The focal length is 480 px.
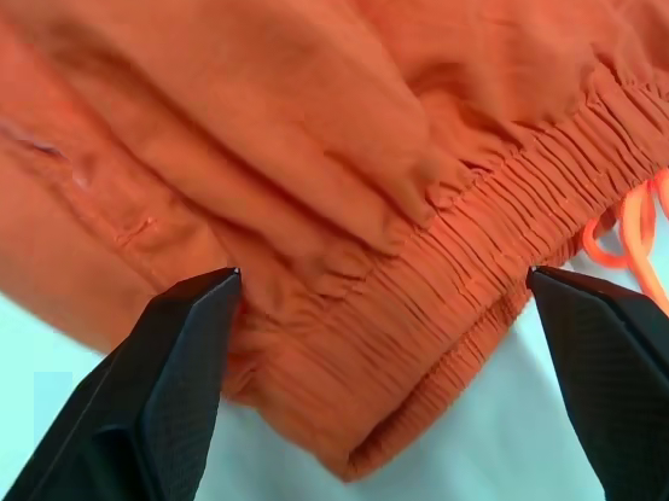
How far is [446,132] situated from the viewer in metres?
0.107

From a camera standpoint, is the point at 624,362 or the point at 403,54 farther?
the point at 403,54

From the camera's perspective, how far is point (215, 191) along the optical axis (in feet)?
0.315

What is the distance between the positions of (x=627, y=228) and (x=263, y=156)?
0.091m

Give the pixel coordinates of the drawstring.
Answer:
[639,237]

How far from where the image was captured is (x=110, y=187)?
95 millimetres

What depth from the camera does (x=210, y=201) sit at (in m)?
0.096

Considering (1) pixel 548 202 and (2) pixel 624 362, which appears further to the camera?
(1) pixel 548 202

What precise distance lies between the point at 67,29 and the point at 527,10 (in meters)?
0.099

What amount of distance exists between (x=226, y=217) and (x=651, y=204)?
107 millimetres

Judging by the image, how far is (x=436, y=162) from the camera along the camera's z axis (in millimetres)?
102

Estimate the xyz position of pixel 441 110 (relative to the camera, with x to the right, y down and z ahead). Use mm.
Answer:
(25, -32, 108)

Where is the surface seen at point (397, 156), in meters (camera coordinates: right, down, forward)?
(0.013, -0.019, 0.097)

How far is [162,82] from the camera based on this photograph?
0.292 ft

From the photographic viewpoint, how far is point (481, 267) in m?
0.105

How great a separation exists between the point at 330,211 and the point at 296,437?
4.8 centimetres

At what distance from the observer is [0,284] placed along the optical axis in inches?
3.81
